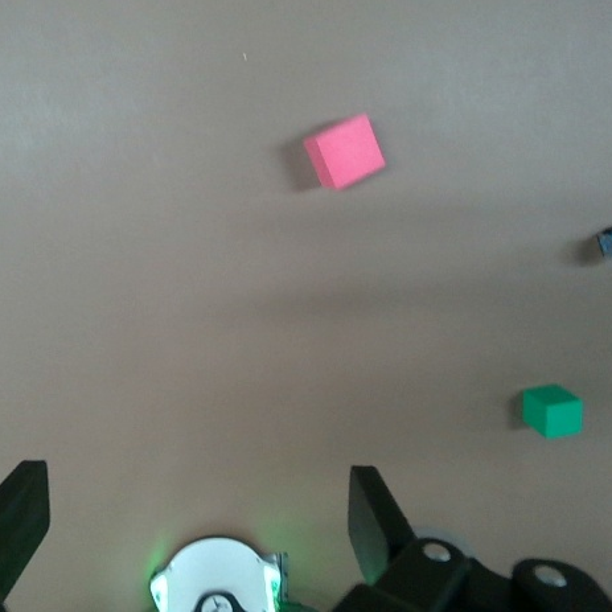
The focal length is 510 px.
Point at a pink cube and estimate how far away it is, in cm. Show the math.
Location: (346, 155)
Endpoints: (333, 125), (357, 180)
Span in pixels = √((357 − 333)² + (180 − 125)²) = 60 px
Actual span ≈ 6.3 cm
Distance = focal length × actual span ÷ span in pixels = 510 × 6.3 ÷ 60 = 53.5 cm
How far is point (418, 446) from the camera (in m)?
0.721
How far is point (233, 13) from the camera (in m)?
0.553
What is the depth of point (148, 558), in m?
0.735
